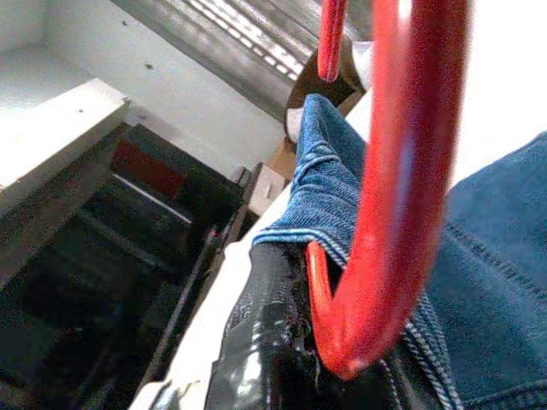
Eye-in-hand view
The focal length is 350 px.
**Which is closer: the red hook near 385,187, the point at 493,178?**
red hook near 385,187

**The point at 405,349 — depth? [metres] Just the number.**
0.066

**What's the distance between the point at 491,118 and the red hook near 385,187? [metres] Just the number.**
0.342

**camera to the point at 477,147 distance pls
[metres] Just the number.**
0.322

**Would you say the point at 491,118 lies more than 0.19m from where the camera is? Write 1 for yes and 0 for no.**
1

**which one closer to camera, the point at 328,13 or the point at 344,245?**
point at 344,245

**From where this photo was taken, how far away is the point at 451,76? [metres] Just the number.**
0.050

